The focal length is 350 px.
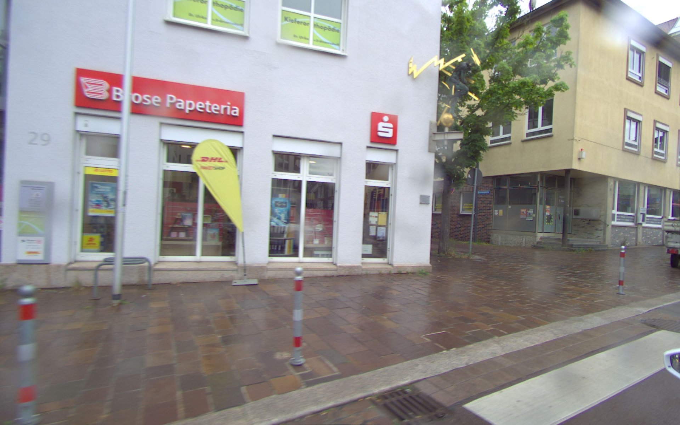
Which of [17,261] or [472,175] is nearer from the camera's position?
[17,261]

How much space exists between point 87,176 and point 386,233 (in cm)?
688

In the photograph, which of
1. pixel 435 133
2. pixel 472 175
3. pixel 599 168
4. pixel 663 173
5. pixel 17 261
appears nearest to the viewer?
pixel 17 261

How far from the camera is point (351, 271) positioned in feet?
25.8

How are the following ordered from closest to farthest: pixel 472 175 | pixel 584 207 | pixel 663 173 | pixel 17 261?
pixel 17 261 → pixel 472 175 → pixel 584 207 → pixel 663 173

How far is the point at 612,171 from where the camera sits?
1654 centimetres

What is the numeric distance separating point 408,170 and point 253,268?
413cm

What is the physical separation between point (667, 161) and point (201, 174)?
24.6 metres

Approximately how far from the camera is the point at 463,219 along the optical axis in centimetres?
1966

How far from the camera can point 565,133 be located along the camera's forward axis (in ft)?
48.9

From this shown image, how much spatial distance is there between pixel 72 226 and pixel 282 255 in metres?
3.92

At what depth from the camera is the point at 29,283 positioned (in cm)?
603

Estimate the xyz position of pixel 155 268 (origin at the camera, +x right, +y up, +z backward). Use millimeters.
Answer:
(-3554, -985, -6620)

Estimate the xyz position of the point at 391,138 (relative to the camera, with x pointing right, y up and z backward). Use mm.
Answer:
(1136, 1704, -8046)

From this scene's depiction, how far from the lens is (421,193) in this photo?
8384 millimetres

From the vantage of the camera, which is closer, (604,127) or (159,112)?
(159,112)

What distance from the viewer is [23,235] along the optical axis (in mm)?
5990

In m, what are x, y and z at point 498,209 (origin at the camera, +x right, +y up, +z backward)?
(8.02, 0.29, -17.93)

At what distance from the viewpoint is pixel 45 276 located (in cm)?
610

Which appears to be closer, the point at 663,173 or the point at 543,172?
the point at 543,172

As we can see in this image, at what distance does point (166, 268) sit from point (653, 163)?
23.5 meters

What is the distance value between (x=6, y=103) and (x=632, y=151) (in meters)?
23.2

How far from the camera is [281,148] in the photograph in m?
7.44
